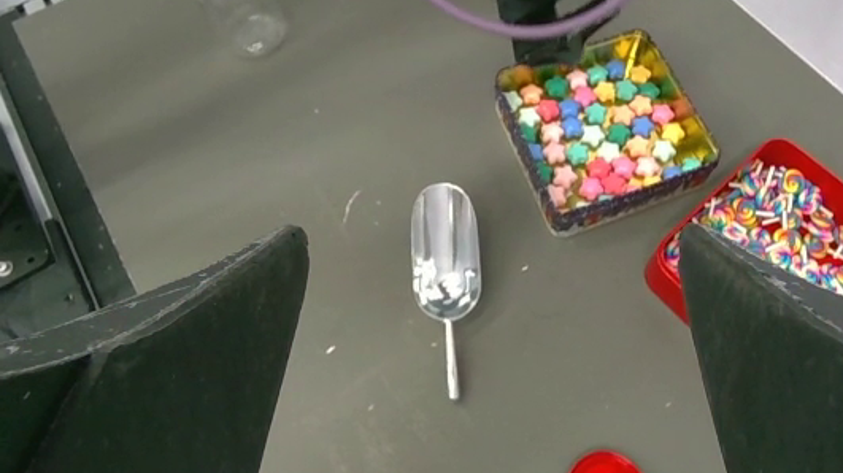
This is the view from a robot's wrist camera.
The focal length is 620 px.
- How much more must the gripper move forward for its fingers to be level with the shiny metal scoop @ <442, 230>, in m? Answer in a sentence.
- To be level with the shiny metal scoop @ <442, 230>, the gripper must still advance 0.22 meters.
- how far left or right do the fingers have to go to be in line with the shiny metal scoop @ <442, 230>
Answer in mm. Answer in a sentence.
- With respect to the gripper tips, the lateral displacement of the shiny metal scoop @ <442, 230> is 52 millimeters left.
